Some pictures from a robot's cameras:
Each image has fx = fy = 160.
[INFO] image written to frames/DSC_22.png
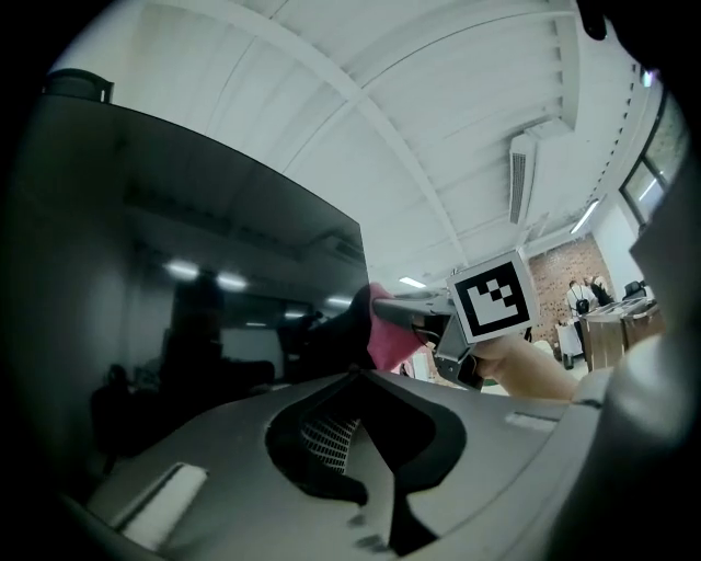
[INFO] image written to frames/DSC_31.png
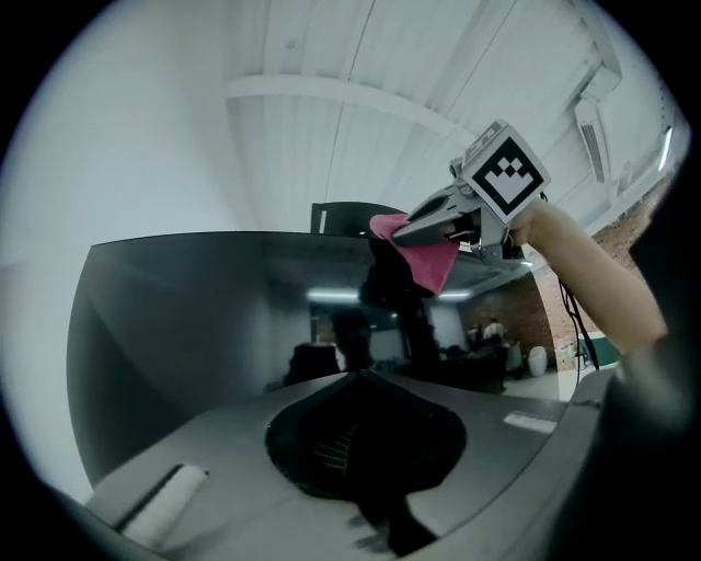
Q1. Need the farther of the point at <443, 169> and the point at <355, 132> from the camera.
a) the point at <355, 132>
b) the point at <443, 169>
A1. b

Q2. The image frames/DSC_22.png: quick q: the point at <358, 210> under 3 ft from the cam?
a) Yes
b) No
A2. b

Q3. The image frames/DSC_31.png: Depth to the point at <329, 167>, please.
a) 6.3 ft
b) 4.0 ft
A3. b

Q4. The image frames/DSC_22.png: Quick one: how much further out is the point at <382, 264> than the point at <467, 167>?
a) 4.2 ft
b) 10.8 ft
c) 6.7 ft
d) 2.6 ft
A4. c

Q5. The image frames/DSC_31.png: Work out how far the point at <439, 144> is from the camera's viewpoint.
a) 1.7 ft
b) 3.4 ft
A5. b

